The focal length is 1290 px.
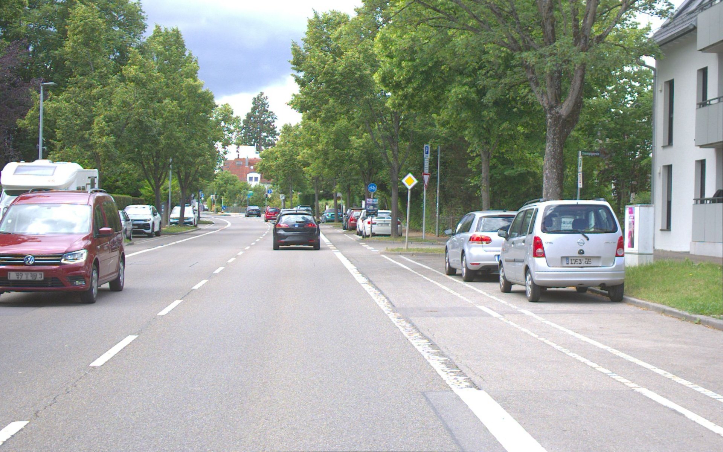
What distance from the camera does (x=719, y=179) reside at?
127ft

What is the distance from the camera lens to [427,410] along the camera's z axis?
32.6 feet

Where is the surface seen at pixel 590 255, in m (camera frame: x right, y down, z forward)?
(3.73, 0.55, 20.80)

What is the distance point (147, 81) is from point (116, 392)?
41.1 meters

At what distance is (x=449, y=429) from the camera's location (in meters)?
9.07

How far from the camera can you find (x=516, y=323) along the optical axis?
17443 millimetres

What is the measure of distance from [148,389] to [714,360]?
234 inches

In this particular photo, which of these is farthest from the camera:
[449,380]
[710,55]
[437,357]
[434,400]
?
[710,55]

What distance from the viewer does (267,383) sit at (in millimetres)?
11316

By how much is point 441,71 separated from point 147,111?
569 inches

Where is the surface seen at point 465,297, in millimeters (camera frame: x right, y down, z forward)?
(1816, 1292, 22039)

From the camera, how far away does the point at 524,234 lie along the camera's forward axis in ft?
75.3

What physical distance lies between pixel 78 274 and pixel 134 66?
43142mm

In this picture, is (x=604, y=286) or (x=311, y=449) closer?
(x=311, y=449)

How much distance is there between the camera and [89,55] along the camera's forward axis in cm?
5285

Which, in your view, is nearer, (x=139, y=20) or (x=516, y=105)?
(x=516, y=105)

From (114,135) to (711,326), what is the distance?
3656cm

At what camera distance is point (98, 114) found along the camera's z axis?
169 ft

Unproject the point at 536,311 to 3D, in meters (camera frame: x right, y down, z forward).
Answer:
(2.68, 1.35, 19.46)

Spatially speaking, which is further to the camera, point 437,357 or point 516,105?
point 516,105

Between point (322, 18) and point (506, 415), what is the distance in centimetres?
5008

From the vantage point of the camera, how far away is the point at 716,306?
17777mm

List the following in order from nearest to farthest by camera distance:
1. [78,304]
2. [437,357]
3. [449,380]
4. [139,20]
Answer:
[449,380], [437,357], [78,304], [139,20]
